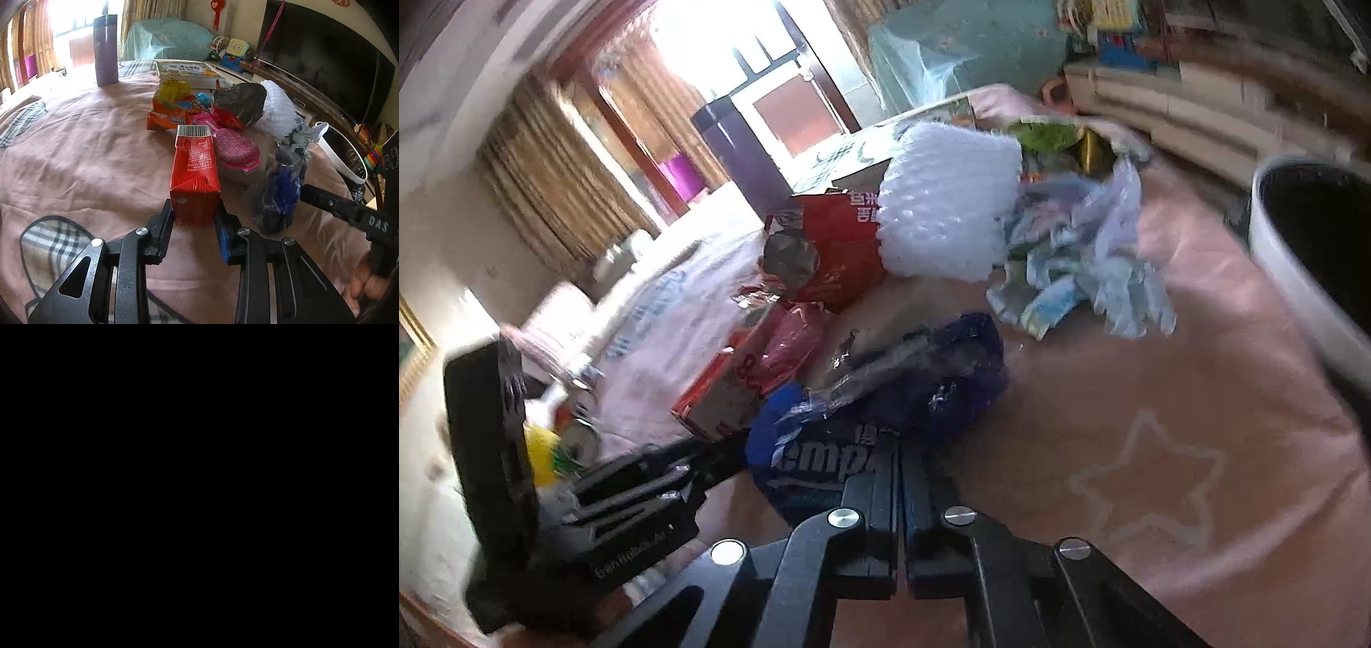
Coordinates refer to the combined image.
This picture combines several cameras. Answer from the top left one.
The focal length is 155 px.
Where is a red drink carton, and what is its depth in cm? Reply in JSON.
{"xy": [194, 169], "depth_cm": 11.0}
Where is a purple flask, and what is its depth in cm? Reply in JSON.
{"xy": [105, 50], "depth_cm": 24.6}
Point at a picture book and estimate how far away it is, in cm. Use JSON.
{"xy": [187, 71], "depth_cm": 33.0}
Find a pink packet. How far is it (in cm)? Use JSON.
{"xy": [231, 147], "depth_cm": 13.3}
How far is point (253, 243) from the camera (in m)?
0.067
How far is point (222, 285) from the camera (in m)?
0.091
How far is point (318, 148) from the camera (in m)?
0.223
